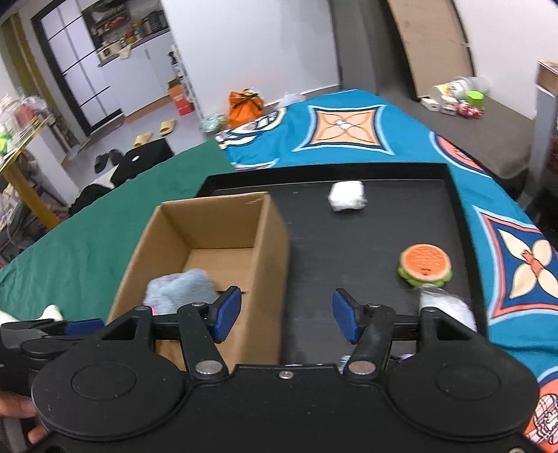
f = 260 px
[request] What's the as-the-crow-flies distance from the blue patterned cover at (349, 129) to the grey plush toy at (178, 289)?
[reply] Around 42.1 cm.
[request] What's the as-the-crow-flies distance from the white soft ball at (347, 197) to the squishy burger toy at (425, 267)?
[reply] Around 13.8 cm.
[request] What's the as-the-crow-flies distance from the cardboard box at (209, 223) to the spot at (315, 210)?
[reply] Around 14.8 cm.
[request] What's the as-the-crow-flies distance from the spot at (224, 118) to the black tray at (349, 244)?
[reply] Around 121.8 cm.
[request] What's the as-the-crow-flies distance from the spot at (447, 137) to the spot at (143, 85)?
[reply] Around 251.7 cm.
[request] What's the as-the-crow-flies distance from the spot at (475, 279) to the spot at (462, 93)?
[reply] Around 59.2 cm.
